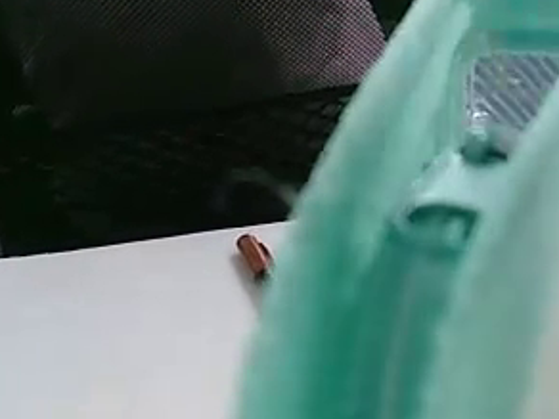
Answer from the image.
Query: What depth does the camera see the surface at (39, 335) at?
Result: around 0.443 metres
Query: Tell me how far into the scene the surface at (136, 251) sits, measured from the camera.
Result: around 0.507 metres
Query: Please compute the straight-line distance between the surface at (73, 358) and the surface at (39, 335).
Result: around 0.030 metres
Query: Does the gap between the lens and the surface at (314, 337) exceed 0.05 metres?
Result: yes
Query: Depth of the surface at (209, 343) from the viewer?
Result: around 0.419 metres
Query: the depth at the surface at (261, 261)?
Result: around 0.468 metres
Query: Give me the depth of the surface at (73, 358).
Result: around 0.422 metres
